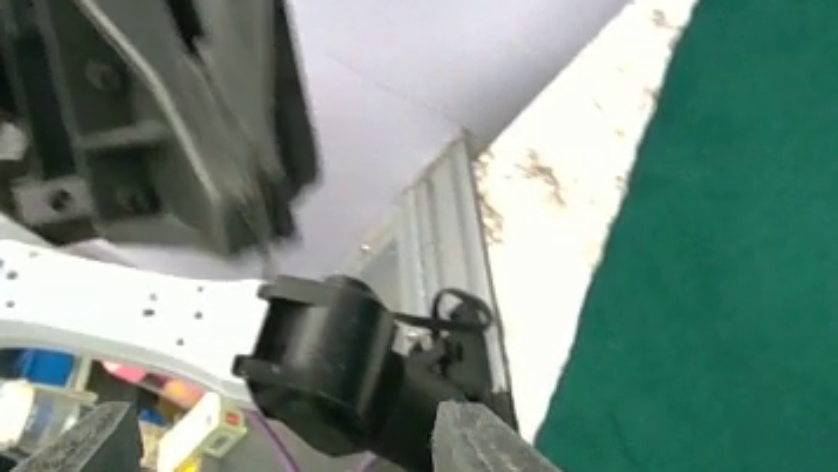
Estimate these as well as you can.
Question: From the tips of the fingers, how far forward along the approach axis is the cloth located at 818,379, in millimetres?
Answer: 130mm

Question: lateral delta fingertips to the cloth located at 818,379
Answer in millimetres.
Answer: 208mm right

